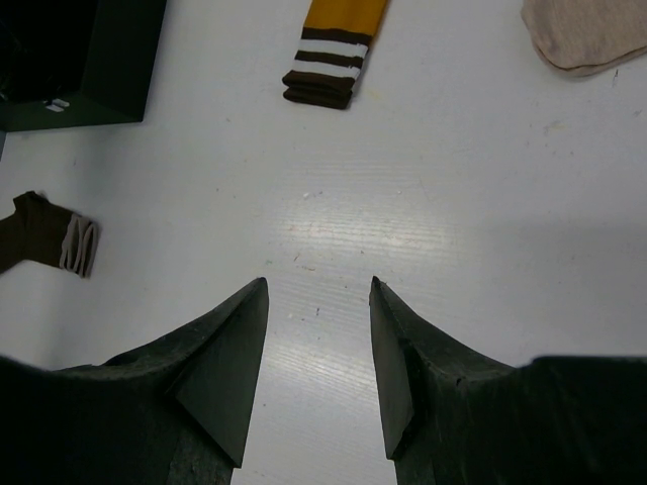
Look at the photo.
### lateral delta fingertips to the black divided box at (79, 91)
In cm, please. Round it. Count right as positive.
-27

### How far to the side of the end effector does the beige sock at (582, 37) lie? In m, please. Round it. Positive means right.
0.17

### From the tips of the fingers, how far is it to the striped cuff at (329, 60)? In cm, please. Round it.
28

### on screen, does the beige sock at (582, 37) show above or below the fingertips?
Above

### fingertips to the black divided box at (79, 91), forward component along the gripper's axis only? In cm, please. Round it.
31

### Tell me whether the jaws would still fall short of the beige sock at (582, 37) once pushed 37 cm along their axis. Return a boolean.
False

